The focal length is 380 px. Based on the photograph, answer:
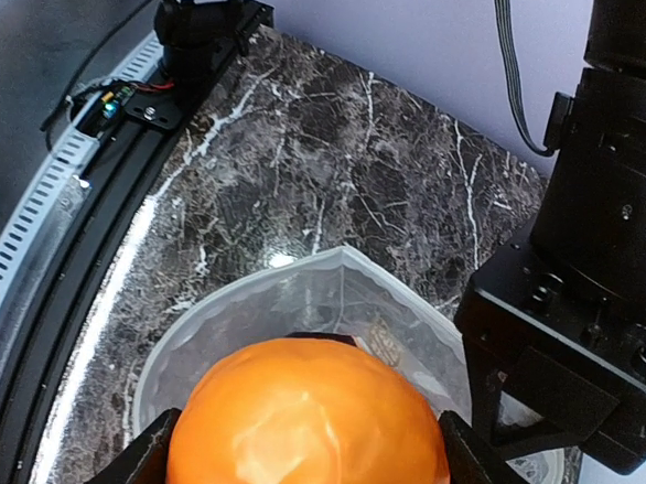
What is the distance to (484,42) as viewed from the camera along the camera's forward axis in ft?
1.64

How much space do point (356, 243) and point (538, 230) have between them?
332 millimetres

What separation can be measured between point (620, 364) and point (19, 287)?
418mm

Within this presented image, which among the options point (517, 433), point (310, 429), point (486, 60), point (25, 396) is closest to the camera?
point (310, 429)

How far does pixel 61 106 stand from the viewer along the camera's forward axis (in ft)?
1.16

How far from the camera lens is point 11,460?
0.22 meters

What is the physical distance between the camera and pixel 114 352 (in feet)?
0.98

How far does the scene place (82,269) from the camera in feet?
1.02

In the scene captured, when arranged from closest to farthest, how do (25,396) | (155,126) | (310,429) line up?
(310,429)
(25,396)
(155,126)

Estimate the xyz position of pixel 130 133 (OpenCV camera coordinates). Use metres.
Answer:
(-0.217, -0.123, 0.377)

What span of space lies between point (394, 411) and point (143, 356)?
0.980 feet

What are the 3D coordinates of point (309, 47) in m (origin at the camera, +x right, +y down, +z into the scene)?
(-0.019, -0.299, 0.530)

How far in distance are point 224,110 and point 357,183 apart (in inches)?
7.38

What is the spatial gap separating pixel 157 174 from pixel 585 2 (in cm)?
62.0

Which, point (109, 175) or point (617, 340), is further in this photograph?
point (109, 175)

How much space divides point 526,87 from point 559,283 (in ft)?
1.94

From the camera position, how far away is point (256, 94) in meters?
0.46

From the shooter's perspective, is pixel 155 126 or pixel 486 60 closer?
pixel 155 126

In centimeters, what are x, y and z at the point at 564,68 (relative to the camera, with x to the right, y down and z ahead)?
(39.2, -27.6, 47.9)

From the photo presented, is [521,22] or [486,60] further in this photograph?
[486,60]

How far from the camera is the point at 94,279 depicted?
0.31 m

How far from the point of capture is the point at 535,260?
0.309 feet

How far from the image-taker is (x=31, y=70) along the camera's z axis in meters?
0.35
